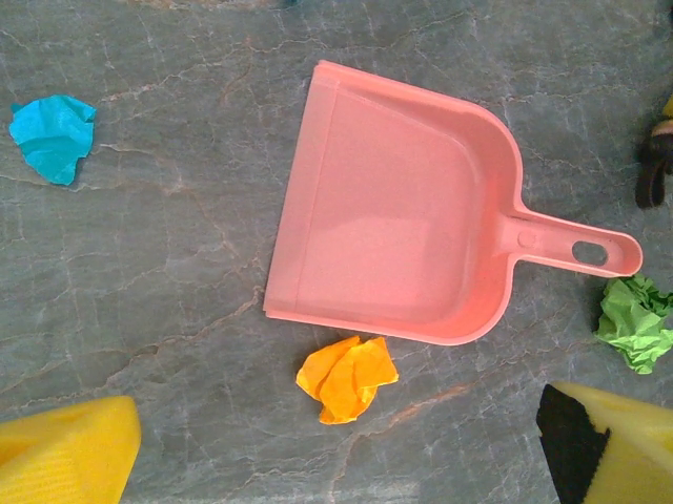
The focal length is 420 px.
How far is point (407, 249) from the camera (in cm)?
24.2
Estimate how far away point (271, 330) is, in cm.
21.4
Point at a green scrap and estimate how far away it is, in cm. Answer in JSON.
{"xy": [636, 310], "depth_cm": 25.4}
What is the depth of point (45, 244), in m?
0.187
